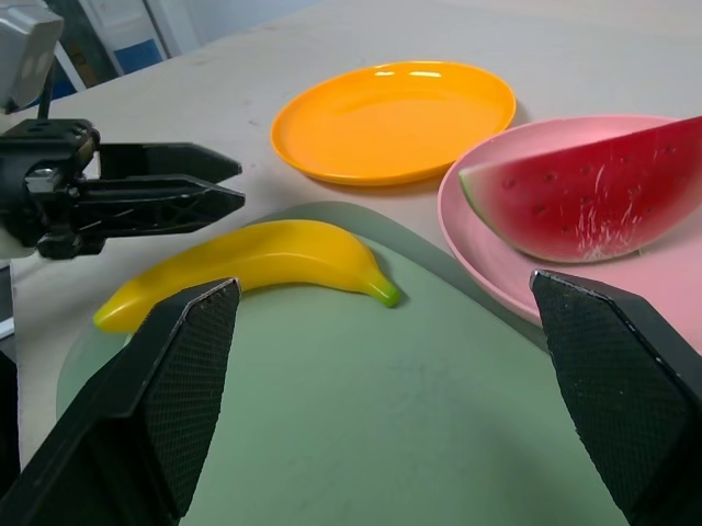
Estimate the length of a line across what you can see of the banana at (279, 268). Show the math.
Physical size ~ 14.1 cm
Edges: (124, 284), (374, 259)
Size in pixels = sqrt((374 - 124)**2 + (284 - 259)**2) = 251 px
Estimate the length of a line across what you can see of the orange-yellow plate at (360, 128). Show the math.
Physical size ~ 20.0 cm
Edges: (272, 141), (514, 106)
Size in pixels = sqrt((514 - 272)**2 + (141 - 106)**2) = 245 px
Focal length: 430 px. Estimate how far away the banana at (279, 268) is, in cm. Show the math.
Depth = focal length * physical size / size in pixels = 430 * 14.1 / 251 = 24.2 cm
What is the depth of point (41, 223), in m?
0.19
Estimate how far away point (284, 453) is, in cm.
19.0
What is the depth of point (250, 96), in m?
0.51
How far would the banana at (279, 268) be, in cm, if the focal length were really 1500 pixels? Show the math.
Depth = focal length * physical size / size in pixels = 1500 * 14.1 / 251 = 84.3 cm
